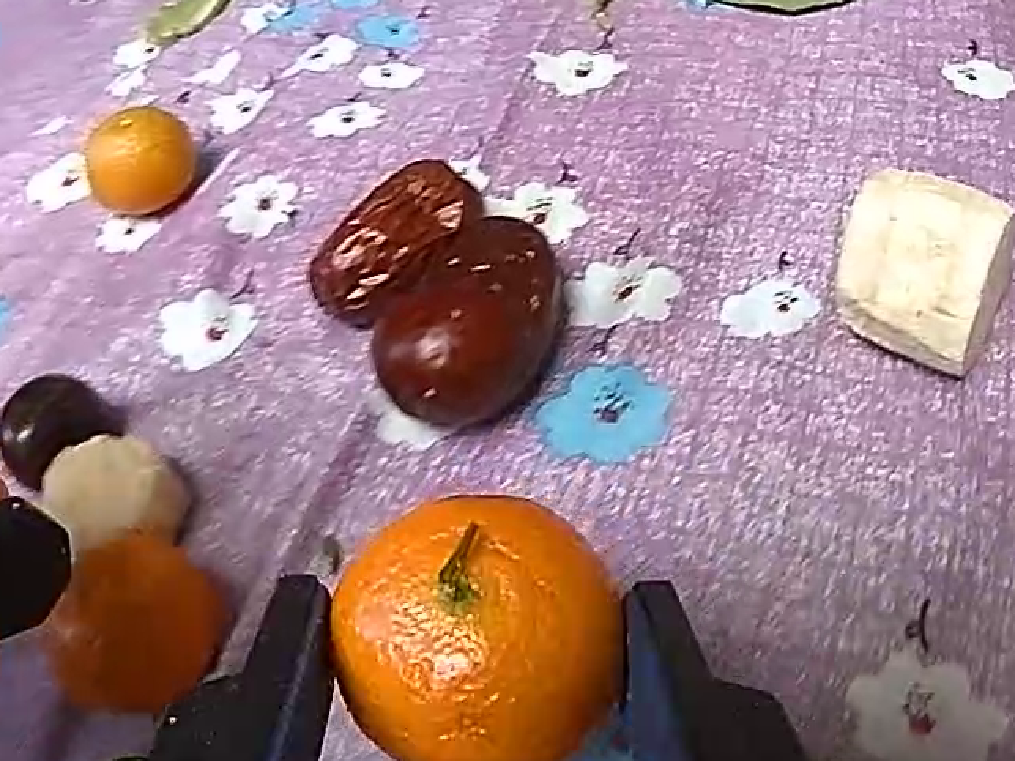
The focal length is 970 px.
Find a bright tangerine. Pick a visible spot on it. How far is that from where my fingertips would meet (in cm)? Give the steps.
Where the fingertips would meet: at (474, 620), depth: about 12.9 cm
Bright tangerine: at (473, 637), depth: about 10.3 cm
Forward = object depth - fingertip depth = 10.3 - 12.9 = -2.6 cm
Right of the fingertips: about 0.0 cm
Down from the fingertips: about -0.5 cm
Straight-line distance = sqrt(forward^2 + right^2 + down^2) = sqrt((-2.6)^2 + 0.0^2 + (-0.5)^2) = 2.6 cm
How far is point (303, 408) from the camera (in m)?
0.21
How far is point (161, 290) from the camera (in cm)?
24.3
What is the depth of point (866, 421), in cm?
17.8
